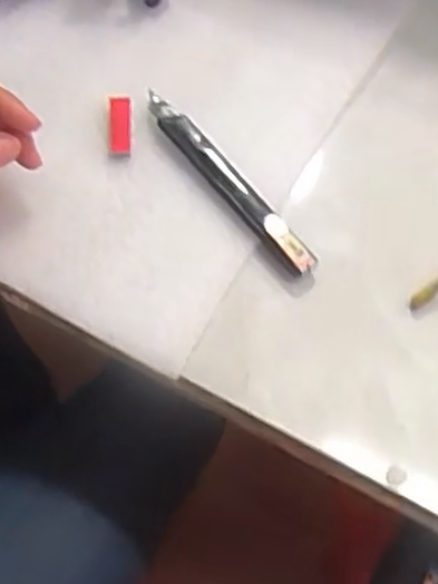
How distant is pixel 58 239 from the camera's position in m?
0.425

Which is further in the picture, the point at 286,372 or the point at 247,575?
the point at 247,575

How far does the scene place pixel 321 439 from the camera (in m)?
0.387

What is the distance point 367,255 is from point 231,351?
92 mm

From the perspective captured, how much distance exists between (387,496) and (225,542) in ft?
2.596

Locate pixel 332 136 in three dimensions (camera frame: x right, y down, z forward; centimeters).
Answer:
(6.7, -9.1, 46.3)

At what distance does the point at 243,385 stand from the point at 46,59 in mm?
235

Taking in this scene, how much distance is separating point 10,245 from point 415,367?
220mm

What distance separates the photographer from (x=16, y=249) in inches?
16.59

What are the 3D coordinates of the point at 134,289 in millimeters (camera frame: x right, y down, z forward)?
(-43, -2, 410)

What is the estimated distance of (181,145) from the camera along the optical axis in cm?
44.9

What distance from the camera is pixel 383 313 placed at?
415mm

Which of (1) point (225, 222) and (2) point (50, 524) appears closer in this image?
(1) point (225, 222)

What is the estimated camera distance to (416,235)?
43.3 cm

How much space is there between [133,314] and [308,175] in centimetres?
13.1

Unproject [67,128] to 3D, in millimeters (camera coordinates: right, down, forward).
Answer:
(-86, -93, 455)

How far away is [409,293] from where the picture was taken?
0.417 m

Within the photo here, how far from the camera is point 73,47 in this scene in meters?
0.486

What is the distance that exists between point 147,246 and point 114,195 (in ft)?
0.124

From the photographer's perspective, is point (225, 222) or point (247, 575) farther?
point (247, 575)

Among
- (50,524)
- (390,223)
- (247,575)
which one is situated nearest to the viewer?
(390,223)

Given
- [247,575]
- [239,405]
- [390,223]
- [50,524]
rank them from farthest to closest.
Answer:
[247,575] → [50,524] → [390,223] → [239,405]

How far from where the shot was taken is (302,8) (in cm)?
50.9
